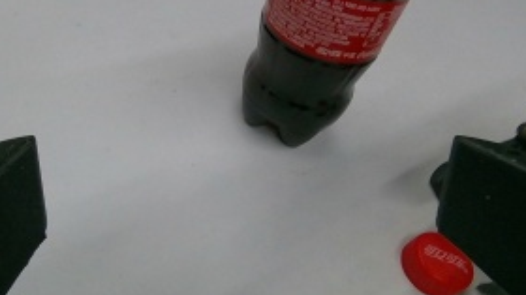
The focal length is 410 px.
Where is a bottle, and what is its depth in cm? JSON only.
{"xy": [324, 25], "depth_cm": 17.9}
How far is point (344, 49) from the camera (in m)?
0.186
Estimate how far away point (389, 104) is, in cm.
27.9
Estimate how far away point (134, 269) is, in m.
0.178
